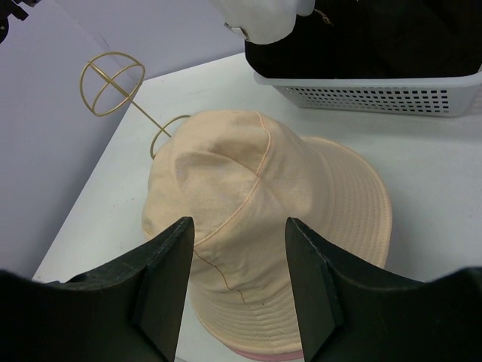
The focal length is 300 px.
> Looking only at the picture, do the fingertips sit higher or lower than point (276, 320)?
Higher
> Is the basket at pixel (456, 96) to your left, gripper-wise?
Nope
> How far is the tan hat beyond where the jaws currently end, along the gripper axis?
3.1 inches
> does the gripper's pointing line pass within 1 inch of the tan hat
Nope
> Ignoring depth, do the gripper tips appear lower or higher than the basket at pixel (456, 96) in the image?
Lower
